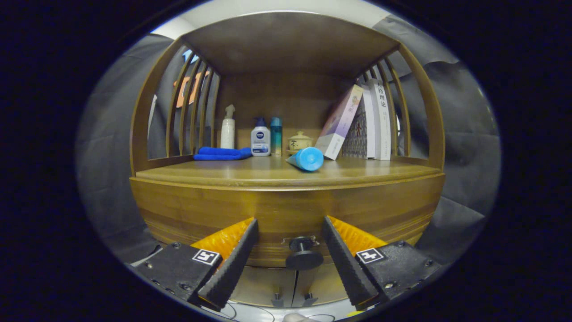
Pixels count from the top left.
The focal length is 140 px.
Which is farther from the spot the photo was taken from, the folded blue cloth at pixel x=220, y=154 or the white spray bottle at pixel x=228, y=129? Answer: the white spray bottle
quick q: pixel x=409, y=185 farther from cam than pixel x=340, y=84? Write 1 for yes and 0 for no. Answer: 0
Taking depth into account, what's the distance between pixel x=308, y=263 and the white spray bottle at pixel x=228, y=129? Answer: 455 millimeters
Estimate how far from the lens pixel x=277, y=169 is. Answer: 209 millimeters
